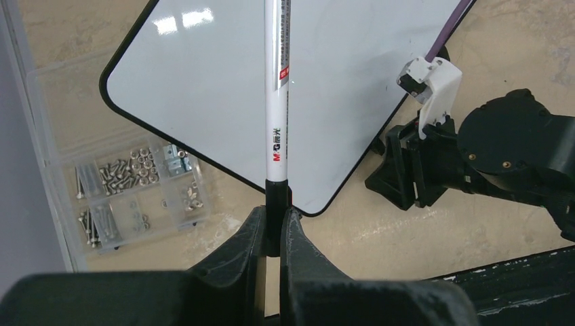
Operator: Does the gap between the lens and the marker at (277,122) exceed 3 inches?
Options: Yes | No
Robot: Yes
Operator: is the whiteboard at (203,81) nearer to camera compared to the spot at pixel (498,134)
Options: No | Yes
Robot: No
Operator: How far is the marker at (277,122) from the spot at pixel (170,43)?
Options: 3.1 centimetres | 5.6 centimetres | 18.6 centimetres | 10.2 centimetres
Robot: 18.6 centimetres
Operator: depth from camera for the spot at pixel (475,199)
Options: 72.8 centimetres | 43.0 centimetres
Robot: 43.0 centimetres
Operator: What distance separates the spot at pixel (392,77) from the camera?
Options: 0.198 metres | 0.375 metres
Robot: 0.375 metres
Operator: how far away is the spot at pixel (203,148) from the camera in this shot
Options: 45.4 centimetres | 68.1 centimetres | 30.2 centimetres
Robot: 30.2 centimetres
